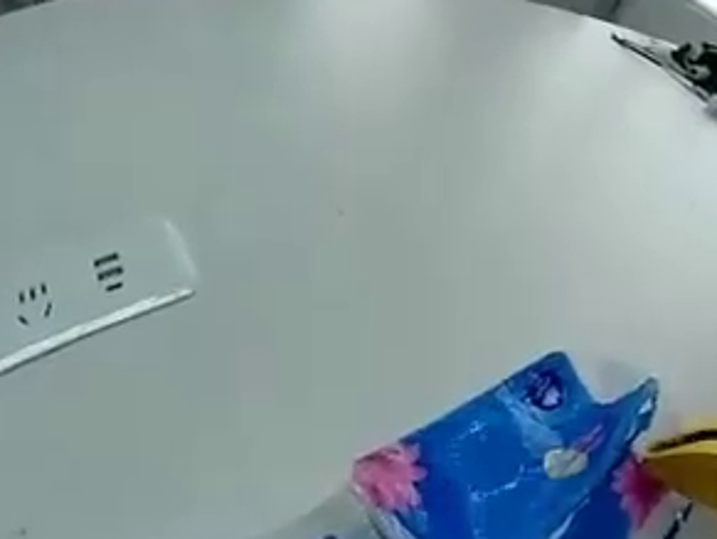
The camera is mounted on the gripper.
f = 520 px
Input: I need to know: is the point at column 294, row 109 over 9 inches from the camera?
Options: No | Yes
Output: Yes
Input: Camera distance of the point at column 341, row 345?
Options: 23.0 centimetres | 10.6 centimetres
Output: 23.0 centimetres
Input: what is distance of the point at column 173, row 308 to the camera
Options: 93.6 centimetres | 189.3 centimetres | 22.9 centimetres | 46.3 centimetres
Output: 22.9 centimetres
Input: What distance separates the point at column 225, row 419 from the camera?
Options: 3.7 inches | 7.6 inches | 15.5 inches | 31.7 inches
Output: 7.6 inches
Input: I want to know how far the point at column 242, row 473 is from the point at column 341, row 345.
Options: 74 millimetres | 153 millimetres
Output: 74 millimetres
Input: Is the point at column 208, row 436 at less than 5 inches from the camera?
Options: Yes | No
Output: No
